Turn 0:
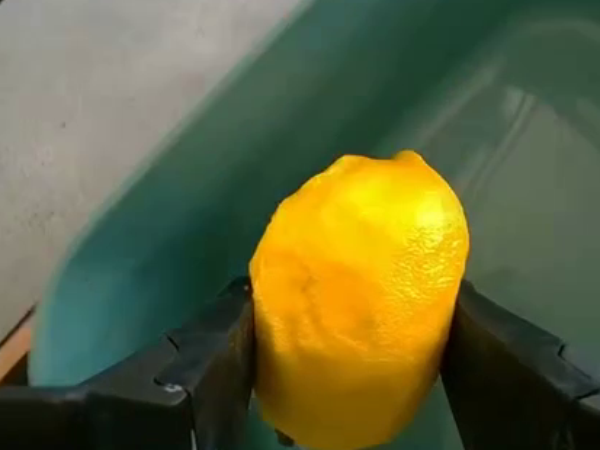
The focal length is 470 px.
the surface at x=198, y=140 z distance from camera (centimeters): 9.6
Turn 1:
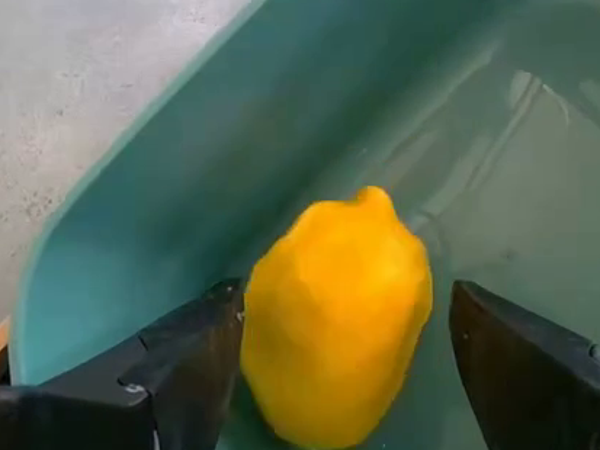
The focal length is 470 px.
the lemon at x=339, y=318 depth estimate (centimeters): 10.2
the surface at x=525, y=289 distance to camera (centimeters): 13.8
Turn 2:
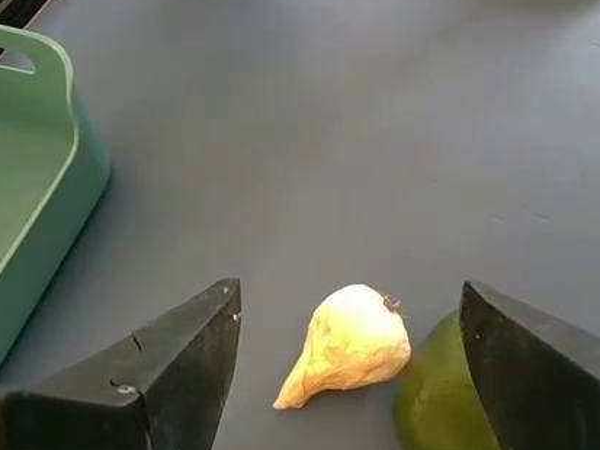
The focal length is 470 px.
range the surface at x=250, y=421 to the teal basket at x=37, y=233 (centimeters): 13.2
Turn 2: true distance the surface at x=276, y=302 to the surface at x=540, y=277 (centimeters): 13.3
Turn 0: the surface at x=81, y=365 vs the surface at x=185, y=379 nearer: surface at x=185, y=379
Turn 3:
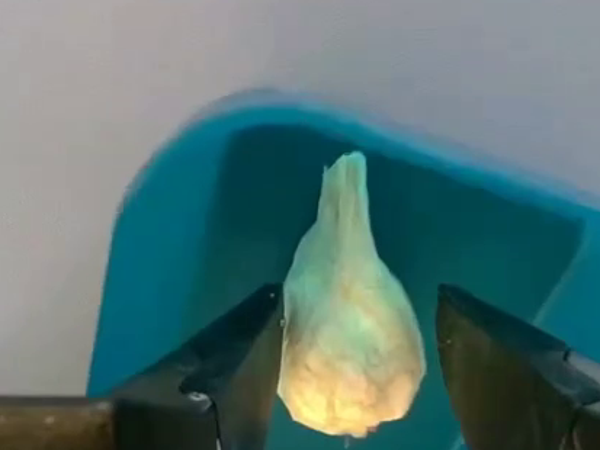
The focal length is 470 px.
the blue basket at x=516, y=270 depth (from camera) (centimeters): 14.5
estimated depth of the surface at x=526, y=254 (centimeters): 14.2
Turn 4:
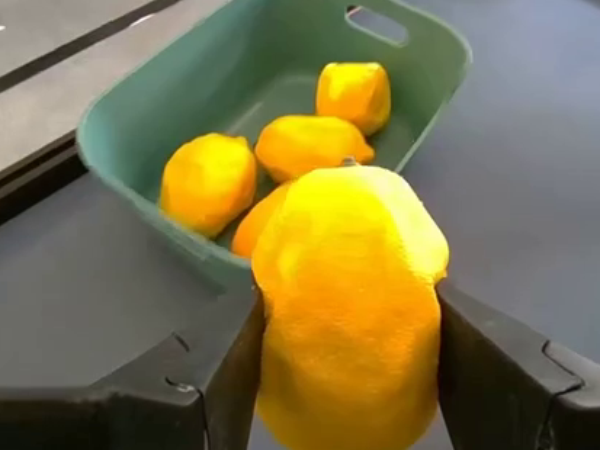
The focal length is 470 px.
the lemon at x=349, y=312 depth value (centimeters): 9.0
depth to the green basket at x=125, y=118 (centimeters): 25.9
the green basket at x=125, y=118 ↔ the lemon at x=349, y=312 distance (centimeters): 21.3
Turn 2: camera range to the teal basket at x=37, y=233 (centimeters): 22.0
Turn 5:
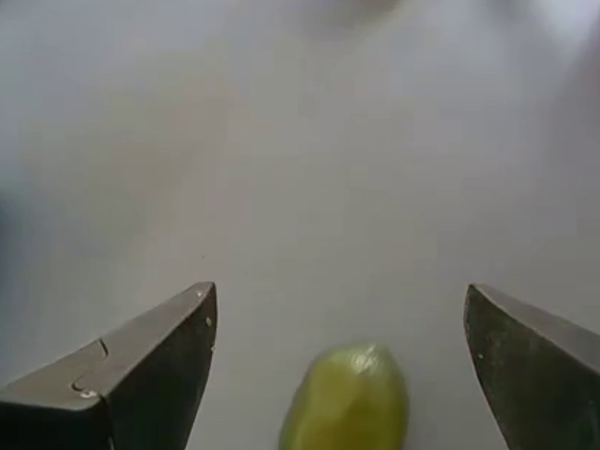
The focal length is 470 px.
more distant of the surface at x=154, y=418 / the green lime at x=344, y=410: green lime at x=344, y=410
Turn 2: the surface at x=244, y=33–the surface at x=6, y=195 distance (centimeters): 18.6
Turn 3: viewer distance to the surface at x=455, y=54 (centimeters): 11.7
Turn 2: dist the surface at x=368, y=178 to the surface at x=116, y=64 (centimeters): 19.5
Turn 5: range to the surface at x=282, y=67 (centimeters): 34.8
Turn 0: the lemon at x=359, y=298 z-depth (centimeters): 7.9
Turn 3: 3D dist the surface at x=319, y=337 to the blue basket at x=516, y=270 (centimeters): 7.4
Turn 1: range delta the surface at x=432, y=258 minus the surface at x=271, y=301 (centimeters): 3.4
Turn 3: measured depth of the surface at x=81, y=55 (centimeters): 11.2
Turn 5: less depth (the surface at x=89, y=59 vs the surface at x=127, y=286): surface at x=127, y=286
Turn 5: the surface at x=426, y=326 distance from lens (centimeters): 24.4
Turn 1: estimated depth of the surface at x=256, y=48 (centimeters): 8.9
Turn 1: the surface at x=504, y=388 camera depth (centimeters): 8.0
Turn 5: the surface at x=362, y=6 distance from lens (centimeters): 37.4
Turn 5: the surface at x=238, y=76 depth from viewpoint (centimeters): 34.7
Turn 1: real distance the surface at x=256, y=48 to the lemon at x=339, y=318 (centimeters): 5.8
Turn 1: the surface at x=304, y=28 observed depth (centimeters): 9.4
